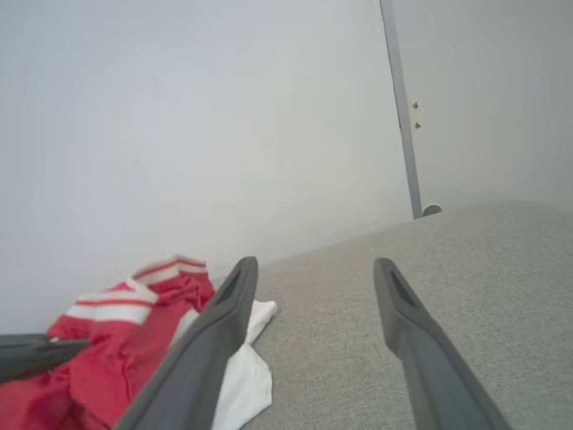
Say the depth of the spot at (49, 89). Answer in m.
0.527 metres
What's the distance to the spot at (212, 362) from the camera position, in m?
0.072 metres
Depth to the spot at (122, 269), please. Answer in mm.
644 millimetres
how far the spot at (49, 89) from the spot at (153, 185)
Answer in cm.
21.5 centimetres
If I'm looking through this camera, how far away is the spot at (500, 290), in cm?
23.9 centimetres
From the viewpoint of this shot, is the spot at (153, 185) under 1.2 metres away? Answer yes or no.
yes
